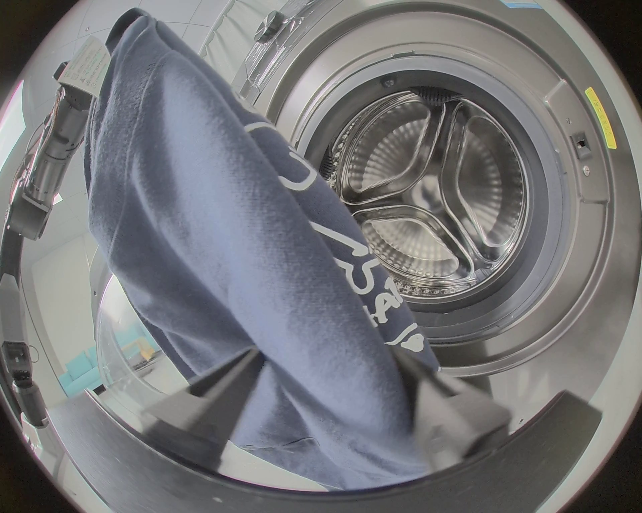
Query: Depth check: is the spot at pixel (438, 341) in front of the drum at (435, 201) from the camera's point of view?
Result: Yes
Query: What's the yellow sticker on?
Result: The front of the washing machine, right of the opening.
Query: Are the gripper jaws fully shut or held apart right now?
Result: The jaws are held apart, so the gripper is open at least partway.
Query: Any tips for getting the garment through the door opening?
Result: Bunch it up and keep loose fabric off the rim.
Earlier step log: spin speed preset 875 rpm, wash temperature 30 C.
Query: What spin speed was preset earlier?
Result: 875 rpm
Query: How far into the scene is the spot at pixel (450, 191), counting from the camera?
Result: 13.2 inches
